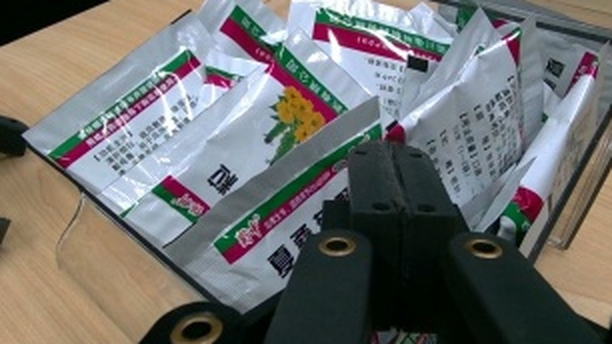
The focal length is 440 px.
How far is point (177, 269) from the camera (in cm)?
9.9
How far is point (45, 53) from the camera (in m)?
0.374
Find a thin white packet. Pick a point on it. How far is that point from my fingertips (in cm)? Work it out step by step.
Where the fingertips would meet: pixel (383, 189), depth ≈ 11.2 cm
Thin white packet: pixel (133, 109), depth ≈ 15.0 cm
Ahead = object depth - fingertip depth = 15.0 - 11.2 = 3.8 cm
Right of the fingertips ≈ -8.4 cm
Down from the fingertips ≈ -2.5 cm
Distance = √(ahead² + right² + down²) = √(3.8² + (-8.4)² + (-2.5)²) = 9.6 cm
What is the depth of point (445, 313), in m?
0.079
